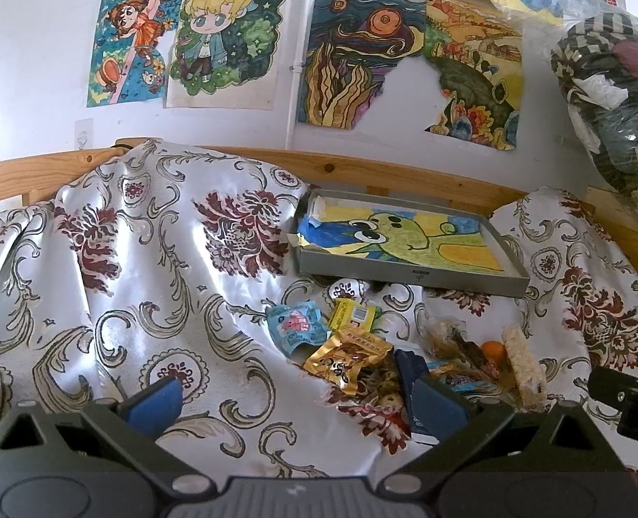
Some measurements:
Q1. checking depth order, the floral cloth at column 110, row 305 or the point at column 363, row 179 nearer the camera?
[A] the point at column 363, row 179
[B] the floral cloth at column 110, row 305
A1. [B] the floral cloth at column 110, row 305

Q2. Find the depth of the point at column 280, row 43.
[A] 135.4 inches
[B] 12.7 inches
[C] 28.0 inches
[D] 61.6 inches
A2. [C] 28.0 inches

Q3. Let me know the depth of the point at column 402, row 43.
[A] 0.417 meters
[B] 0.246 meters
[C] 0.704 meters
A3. [C] 0.704 meters

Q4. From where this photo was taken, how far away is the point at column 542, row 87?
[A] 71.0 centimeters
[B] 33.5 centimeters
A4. [A] 71.0 centimeters

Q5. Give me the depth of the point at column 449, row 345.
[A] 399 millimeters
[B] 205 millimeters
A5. [A] 399 millimeters

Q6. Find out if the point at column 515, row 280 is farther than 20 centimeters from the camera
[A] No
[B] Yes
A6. [B] Yes

